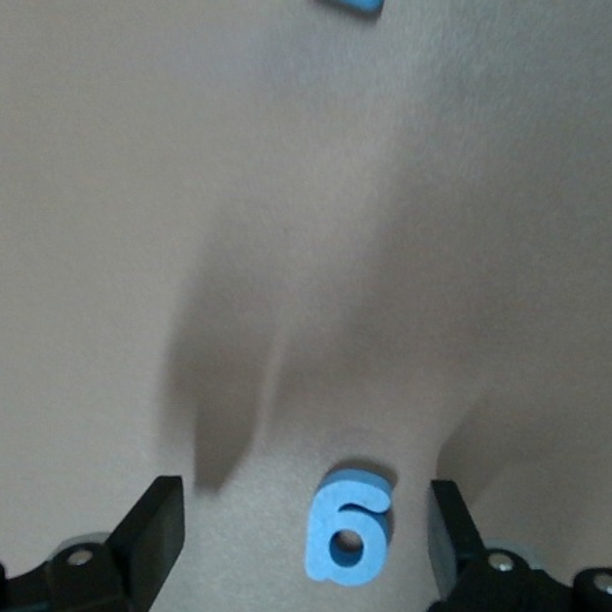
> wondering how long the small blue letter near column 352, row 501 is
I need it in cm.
3.4
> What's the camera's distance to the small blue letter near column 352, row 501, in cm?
15.3
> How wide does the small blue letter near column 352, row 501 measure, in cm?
2.3
